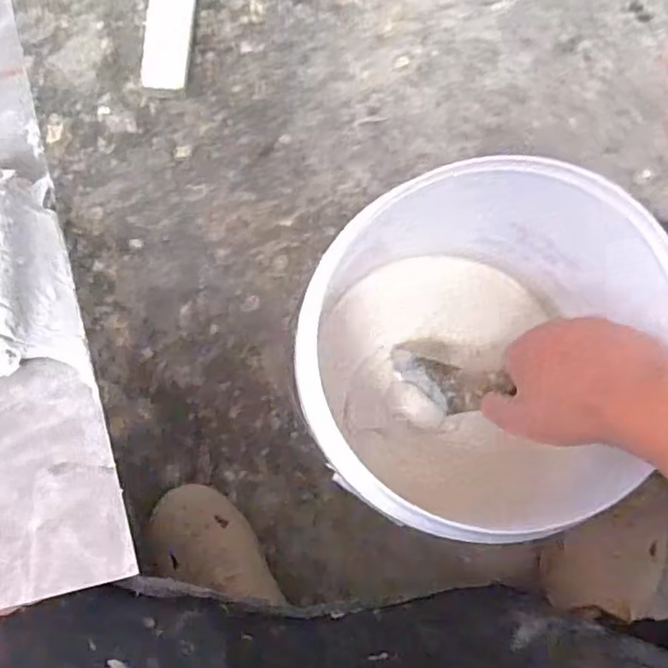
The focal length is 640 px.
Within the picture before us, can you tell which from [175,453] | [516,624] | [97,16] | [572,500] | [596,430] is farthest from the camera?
[97,16]

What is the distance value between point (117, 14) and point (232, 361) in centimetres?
41.4

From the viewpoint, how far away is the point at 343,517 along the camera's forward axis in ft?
2.24

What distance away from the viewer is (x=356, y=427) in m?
0.60

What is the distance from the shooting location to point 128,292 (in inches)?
28.31

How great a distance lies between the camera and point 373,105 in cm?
79.0

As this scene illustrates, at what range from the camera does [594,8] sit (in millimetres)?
859

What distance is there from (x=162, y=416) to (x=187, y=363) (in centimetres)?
6.6

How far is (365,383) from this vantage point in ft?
2.00

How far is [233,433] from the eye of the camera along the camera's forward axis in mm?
692

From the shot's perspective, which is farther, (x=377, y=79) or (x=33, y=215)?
(x=377, y=79)

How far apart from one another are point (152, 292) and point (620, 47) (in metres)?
0.58

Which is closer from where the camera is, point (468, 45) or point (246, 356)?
point (246, 356)

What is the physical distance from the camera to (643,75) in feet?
2.78

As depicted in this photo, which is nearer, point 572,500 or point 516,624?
point 516,624

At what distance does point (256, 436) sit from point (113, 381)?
0.570 ft

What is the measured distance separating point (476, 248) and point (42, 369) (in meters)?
0.47

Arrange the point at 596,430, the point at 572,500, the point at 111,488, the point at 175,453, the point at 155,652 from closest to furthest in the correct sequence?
the point at 111,488
the point at 155,652
the point at 596,430
the point at 572,500
the point at 175,453

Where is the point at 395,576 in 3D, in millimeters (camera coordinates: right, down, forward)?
(63, 266, 677)

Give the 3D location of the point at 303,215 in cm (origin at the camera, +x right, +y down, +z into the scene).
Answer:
(-4.3, -12.2, 74.8)

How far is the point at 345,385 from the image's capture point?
607 mm

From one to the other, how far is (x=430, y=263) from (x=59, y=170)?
0.44 metres

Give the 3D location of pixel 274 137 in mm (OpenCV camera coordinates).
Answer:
(-78, -211, 776)
